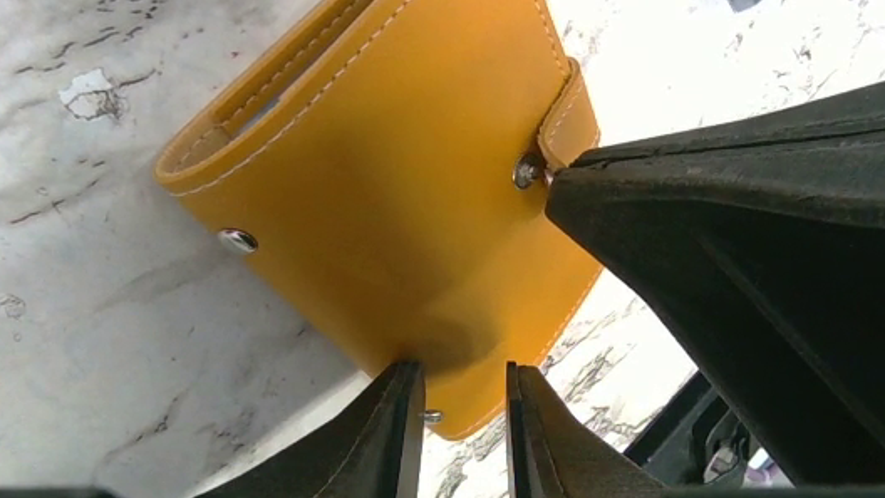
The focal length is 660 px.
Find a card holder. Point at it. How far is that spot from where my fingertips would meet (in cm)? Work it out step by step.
Where the fingertips would meet: at (463, 380), depth: about 14.9 cm
Card holder: at (388, 171), depth: about 11.9 cm
Forward = object depth - fingertip depth = 11.9 - 14.9 = -3.0 cm
Right of the fingertips: about -1.2 cm
Down from the fingertips: about -4.1 cm
Total distance = sqrt(forward^2 + right^2 + down^2) = sqrt((-3.0)^2 + (-1.2)^2 + (-4.1)^2) = 5.2 cm
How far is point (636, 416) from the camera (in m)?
0.28
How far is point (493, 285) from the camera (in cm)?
15.2
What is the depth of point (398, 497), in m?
0.11
